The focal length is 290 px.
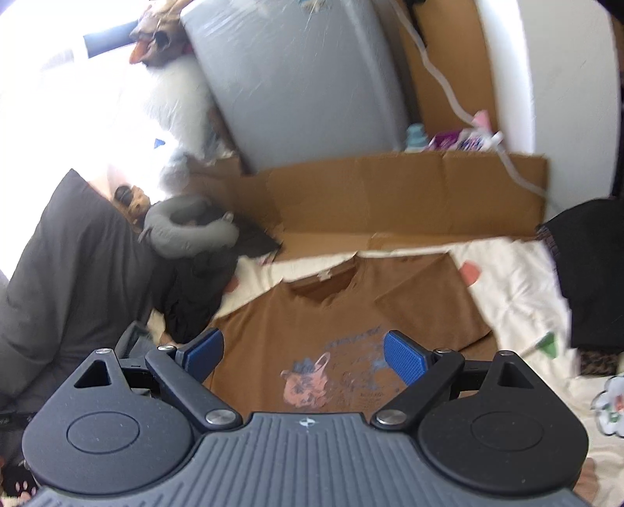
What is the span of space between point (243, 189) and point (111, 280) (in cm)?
46.9

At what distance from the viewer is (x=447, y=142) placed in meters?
0.558

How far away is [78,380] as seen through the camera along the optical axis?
0.200ft

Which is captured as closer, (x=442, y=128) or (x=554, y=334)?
(x=554, y=334)

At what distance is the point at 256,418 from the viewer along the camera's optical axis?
5.5 cm

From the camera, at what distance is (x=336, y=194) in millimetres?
735

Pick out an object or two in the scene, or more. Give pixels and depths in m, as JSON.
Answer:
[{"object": "grey neck pillow", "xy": [187, 230], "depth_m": 0.712}, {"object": "grey wrapped appliance", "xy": [308, 82], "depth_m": 0.567}]

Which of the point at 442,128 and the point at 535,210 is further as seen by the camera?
the point at 442,128

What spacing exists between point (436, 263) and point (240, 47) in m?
0.674

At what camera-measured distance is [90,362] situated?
70mm

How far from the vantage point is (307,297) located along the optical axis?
0.641 m

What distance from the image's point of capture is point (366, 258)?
0.647m

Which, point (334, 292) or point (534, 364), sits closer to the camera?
point (534, 364)

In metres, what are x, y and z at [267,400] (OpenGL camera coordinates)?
(-0.078, -0.246, -0.484)

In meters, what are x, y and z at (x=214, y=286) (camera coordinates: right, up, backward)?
(-0.227, -0.050, -0.662)

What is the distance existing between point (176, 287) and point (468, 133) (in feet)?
2.634

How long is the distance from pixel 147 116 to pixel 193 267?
17.92 inches

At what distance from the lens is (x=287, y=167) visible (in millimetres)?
743
